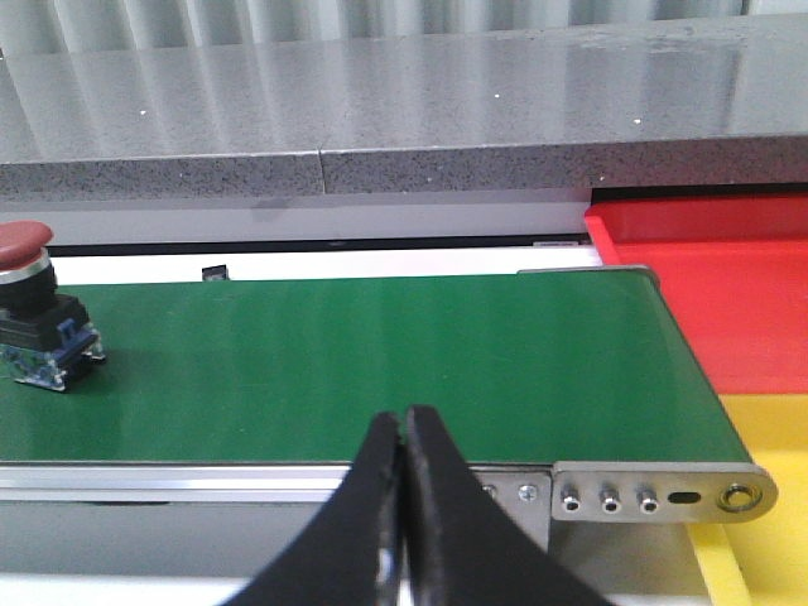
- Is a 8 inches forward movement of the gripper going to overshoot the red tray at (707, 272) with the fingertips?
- No
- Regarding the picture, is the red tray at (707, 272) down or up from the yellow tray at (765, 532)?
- Up
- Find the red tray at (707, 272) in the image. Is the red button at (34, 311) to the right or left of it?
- Left
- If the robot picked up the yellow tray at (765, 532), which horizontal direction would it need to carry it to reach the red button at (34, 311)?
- Left
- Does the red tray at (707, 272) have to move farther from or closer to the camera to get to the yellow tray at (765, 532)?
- Closer
